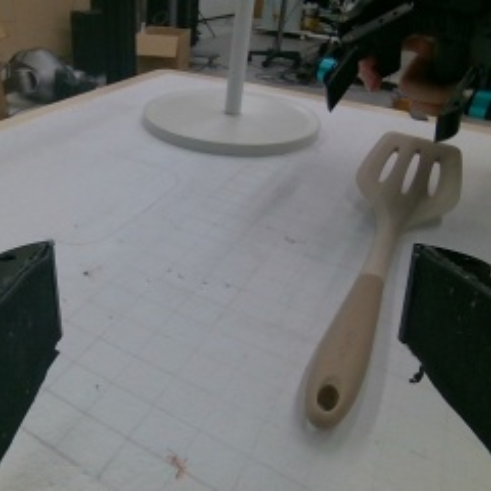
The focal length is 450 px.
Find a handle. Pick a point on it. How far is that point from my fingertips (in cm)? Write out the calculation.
Where the fingertips would meet: at (224, 274), depth ≈ 11.4 cm
Handle: at (340, 356), depth ≈ 21.0 cm
Ahead = object depth − fingertip depth = 21.0 − 11.4 = 9.6 cm
Right of the fingertips ≈ 6.3 cm
Down from the fingertips ≈ 4.5 cm
Total distance = √(ahead² + right² + down²) = √(9.6² + 6.3² + 4.5²) = 12.3 cm
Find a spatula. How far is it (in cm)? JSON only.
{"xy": [422, 187], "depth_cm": 35.8}
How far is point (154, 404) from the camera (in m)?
0.204
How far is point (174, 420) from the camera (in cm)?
19.7
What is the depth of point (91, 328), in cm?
24.1
